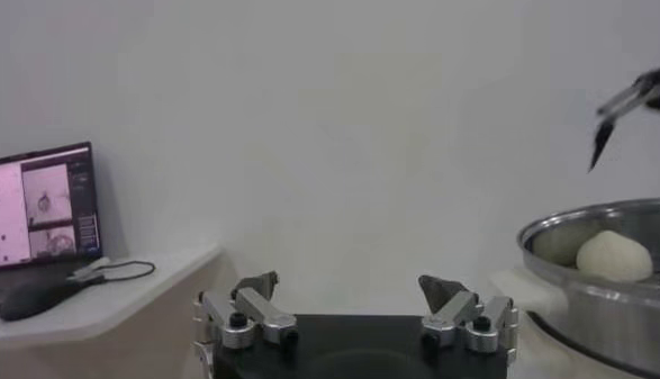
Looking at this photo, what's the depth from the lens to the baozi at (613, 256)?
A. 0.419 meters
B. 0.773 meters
A. 0.419 meters
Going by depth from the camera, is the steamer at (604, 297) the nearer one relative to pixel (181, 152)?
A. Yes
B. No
A. Yes
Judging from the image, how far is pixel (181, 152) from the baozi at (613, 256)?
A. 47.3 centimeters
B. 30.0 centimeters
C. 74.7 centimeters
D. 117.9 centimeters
C. 74.7 centimeters
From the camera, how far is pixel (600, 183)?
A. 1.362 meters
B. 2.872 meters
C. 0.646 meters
C. 0.646 meters
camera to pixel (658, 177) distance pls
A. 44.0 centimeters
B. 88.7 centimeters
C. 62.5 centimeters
C. 62.5 centimeters
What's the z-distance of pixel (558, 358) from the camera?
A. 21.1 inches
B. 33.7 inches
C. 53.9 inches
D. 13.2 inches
D. 13.2 inches
